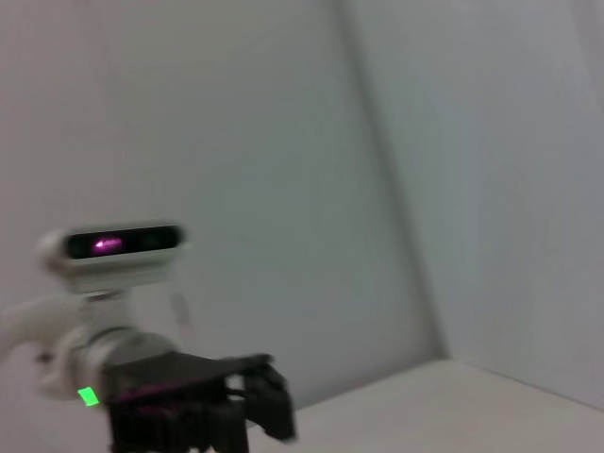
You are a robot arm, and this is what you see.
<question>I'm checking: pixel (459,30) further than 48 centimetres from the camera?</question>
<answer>yes</answer>
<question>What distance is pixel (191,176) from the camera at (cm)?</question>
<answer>Close to 88.5 centimetres.</answer>
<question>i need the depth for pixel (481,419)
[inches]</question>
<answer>Maybe 29.7 inches.</answer>
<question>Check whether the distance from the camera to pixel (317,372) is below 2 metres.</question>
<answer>yes</answer>
